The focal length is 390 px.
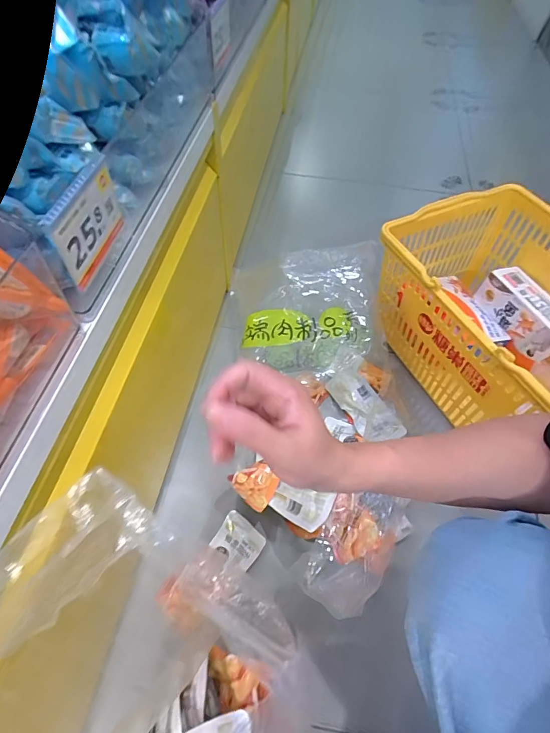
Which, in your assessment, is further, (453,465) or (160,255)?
(160,255)

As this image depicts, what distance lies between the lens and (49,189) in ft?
1.03

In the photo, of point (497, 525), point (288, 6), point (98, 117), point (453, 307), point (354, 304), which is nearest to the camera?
point (497, 525)

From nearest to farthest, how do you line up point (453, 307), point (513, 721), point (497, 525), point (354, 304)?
point (513, 721) → point (497, 525) → point (453, 307) → point (354, 304)

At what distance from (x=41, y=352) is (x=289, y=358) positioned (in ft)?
1.65

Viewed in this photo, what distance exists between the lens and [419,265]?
0.59 m

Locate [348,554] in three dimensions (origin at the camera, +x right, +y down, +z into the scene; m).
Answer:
(0.100, 0.257, 0.534)

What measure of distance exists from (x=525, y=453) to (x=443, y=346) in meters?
0.35

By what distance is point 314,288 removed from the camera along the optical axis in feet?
2.36

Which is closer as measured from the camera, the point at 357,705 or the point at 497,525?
the point at 497,525

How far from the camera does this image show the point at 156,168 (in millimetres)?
456

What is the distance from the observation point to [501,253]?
0.78 m

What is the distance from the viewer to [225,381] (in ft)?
0.85

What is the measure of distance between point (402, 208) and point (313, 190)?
11.25 inches

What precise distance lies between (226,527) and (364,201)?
3.423 ft

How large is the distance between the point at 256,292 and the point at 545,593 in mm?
644

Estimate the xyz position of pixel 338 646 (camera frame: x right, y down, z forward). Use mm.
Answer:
(87, 385, 536)

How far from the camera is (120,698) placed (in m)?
0.51

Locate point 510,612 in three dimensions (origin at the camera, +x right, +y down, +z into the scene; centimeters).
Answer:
(13.8, 14.4, 22.9)

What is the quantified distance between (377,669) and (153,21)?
85.1cm

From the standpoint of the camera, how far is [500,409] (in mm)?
574

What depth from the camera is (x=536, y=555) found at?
246mm

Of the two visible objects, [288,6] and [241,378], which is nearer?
[241,378]
